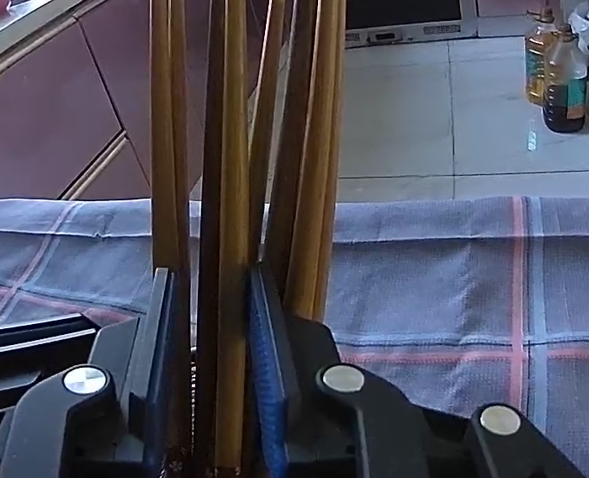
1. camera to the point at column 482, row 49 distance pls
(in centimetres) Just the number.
208.9
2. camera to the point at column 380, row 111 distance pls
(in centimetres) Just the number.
189.1
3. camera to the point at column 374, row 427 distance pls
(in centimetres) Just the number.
7.5
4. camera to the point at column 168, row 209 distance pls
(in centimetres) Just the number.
13.7
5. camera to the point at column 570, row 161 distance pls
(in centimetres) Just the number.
144.1
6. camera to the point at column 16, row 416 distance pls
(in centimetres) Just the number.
6.9
